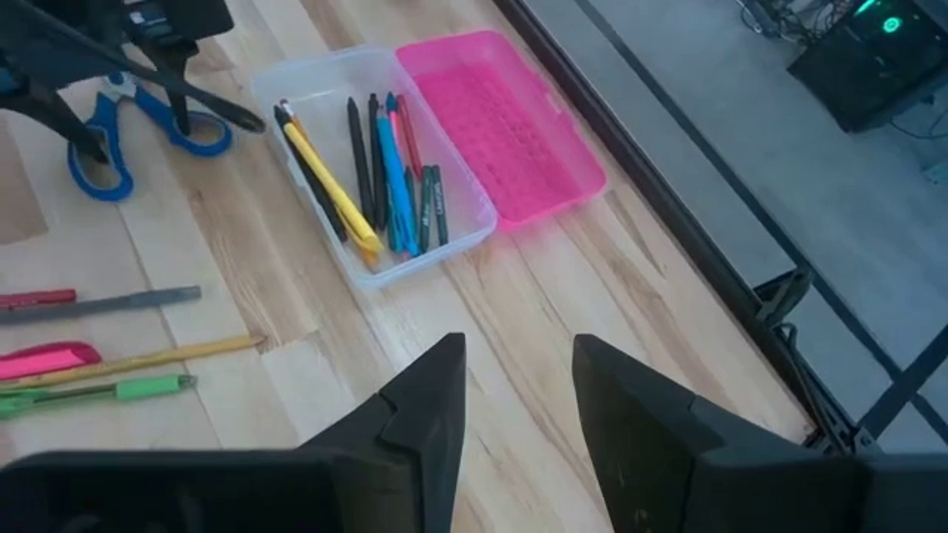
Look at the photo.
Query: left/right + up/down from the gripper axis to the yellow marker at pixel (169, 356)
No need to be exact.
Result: To center the yellow marker at pixel (169, 356) on the tool axis, the gripper moves 0.22 meters left and 0.11 meters down.
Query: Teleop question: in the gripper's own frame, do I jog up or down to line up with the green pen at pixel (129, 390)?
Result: For pointing at the green pen at pixel (129, 390), the required vertical shift in the tool frame is down.
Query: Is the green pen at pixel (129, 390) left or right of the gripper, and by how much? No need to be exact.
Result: For the green pen at pixel (129, 390): 0.23 meters left.
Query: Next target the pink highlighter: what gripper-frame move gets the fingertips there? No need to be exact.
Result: I'd say 0.28 meters left, 0.10 meters down and 0.16 meters forward.
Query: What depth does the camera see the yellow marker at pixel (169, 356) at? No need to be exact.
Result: Roughly 0.32 meters.
